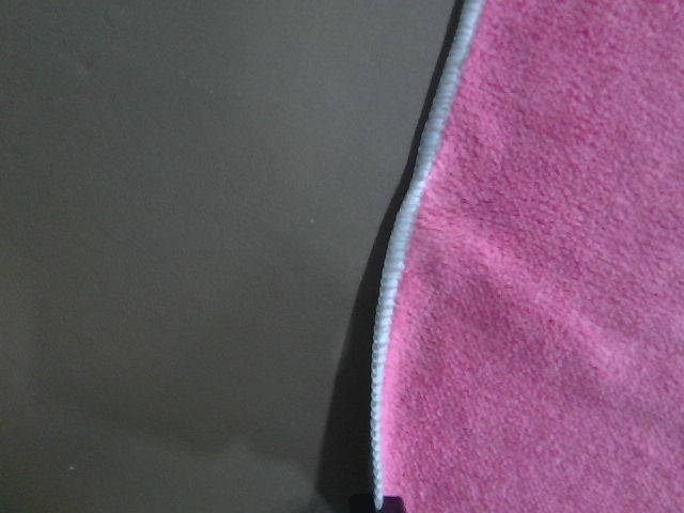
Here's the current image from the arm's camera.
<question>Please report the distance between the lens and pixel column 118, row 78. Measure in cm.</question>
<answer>~15.8 centimeters.</answer>
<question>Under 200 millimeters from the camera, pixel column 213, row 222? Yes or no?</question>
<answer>Yes.</answer>
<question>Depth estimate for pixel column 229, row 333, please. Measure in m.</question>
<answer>~0.165 meters.</answer>
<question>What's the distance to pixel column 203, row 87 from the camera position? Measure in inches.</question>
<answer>~6.3 inches.</answer>
